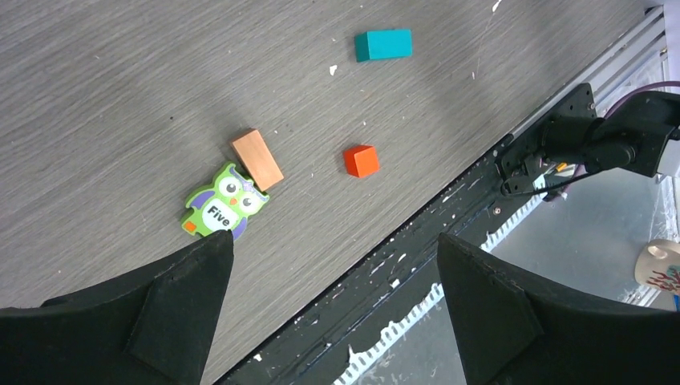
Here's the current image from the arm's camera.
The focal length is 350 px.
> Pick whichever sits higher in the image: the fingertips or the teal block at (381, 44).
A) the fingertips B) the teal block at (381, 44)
B) the teal block at (381, 44)
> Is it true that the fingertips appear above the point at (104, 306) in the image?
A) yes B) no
A) yes
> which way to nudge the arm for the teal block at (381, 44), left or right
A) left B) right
B) right
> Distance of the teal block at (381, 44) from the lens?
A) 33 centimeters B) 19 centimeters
A) 33 centimeters
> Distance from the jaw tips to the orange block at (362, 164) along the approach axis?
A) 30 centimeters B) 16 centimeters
B) 16 centimeters
